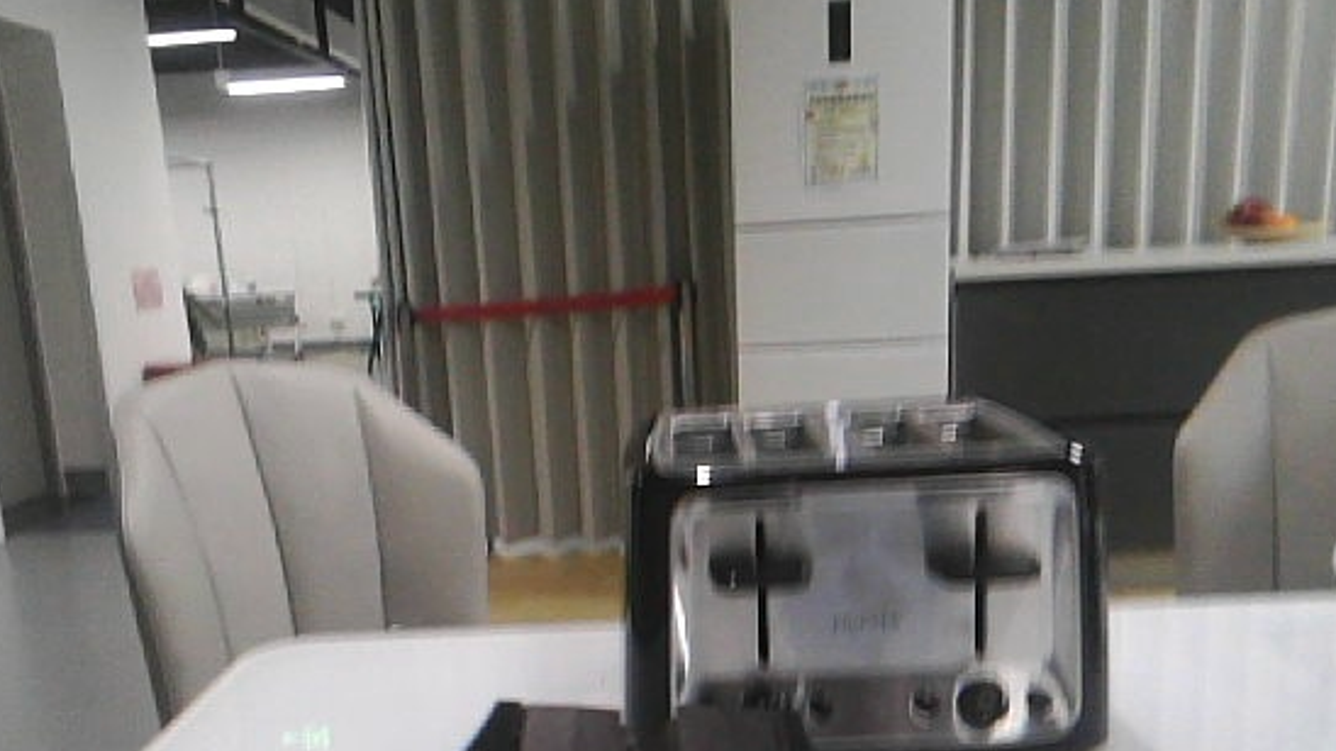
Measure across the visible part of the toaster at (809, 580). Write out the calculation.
Actual size: about 25.0 cm
Opposite edges: (627, 580), (1103, 580)
Size in pixels = 1103 - 627 = 476 px
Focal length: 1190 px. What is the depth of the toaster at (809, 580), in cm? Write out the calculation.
Distance from the camera = focal length * actual size / size in pixels = 1190 * 25.0 / 476 = 62.5 cm
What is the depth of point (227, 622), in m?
1.54
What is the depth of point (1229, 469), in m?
1.63
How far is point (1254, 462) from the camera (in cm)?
164.2
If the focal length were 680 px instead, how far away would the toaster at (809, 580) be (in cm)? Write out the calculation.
Distance from the camera = focal length * actual size / size in pixels = 680 * 25.0 / 476 = 35.7 cm
